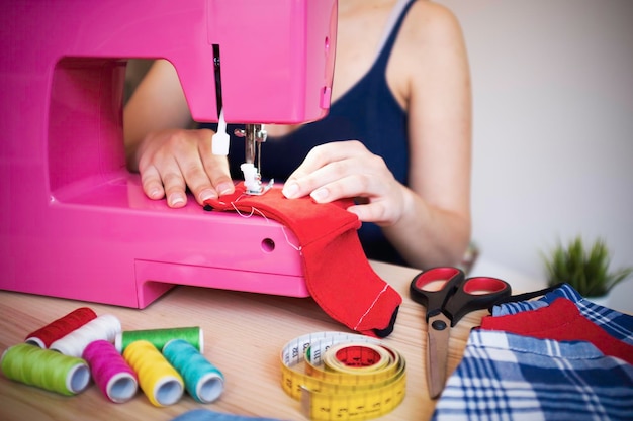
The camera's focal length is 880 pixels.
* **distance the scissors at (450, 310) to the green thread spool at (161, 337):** 8.4 inches
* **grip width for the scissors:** 2.4 inches
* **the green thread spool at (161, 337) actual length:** 2.3 inches
